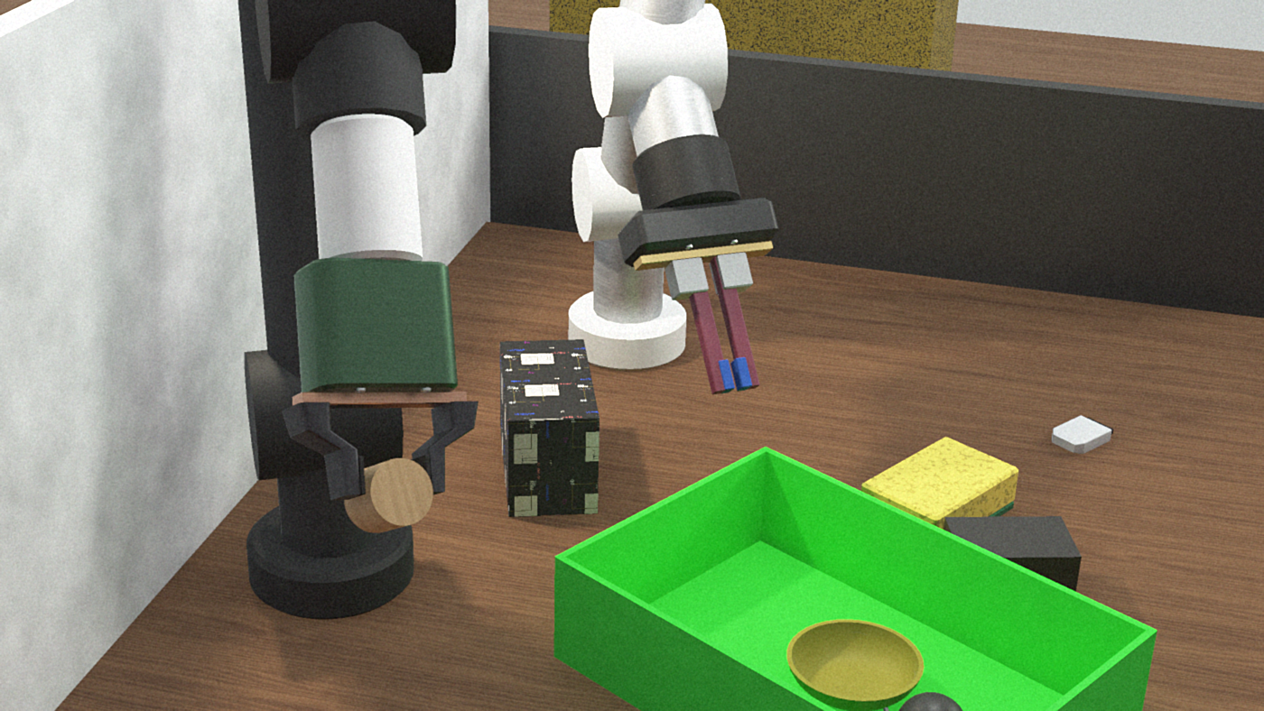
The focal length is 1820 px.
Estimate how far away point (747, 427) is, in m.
1.425
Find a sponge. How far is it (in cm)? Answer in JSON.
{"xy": [947, 484], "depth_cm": 128.7}
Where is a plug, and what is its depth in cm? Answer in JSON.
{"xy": [1081, 435], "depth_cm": 140.6}
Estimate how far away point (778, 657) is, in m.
1.149
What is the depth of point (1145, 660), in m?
1.063
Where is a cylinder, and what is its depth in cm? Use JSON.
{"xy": [391, 496], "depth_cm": 85.3}
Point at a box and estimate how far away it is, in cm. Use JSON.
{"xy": [548, 428], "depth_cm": 126.7}
